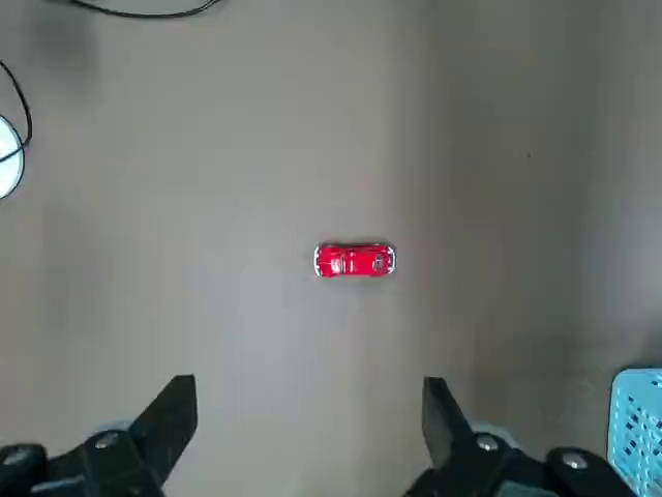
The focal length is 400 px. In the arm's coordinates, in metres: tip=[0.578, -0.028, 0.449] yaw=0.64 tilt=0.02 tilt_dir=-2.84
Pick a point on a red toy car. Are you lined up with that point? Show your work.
Red toy car: pixel (336, 259)
Spot straight below the gripper: (337, 253)
Offset right in the image ≈ 0.000 m
Offset up in the image ≈ -0.007 m
Image right, in the arm's axes = (cos(yaw), sin(yaw)) = (cos(0.64), sin(0.64)) = (0.802, 0.597)
Image up, in the arm's axes = (-sin(yaw), cos(yaw)) = (-0.597, 0.802)
Move = offset right × image right + offset up × image up = 0.000 × (0.802, 0.597) + (-0.007) × (-0.597, 0.802) = (0.004, -0.006) m
New position = tip + move = (0.578, -0.028) + (0.004, -0.006) = (0.582, -0.034) m
Length of the move = √(0.004² + (-0.006)²) = 0.007 m
Lined up (within 0.02 m)? 0.007 < 0.02, so yes
